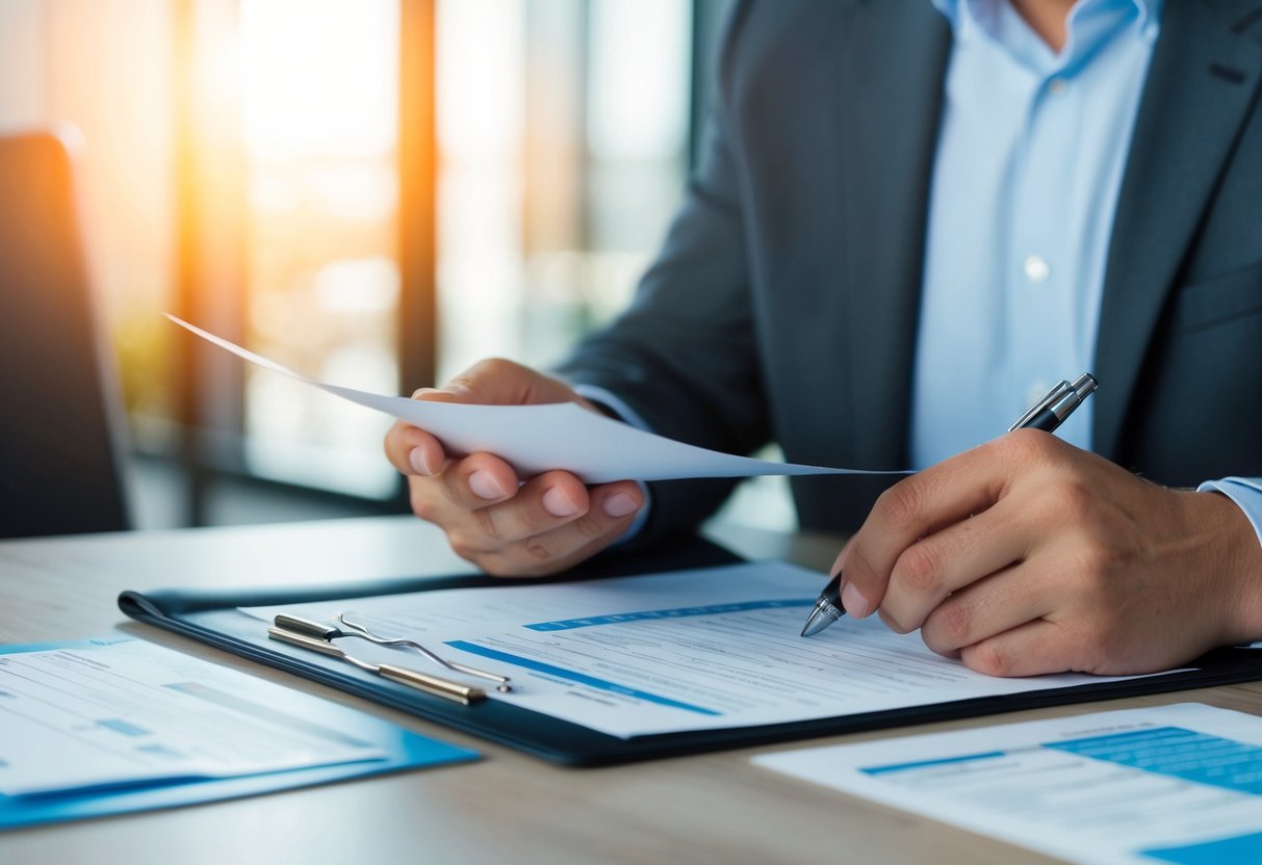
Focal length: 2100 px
Query: how big is the document on desk at pixel [671, 651] lengthwise
Measure in centimeters.
Result: 26.1
Query: How far off is the clipboard clip at pixel [386, 671] from whoever took this picture (centimeters)?
Result: 60.3
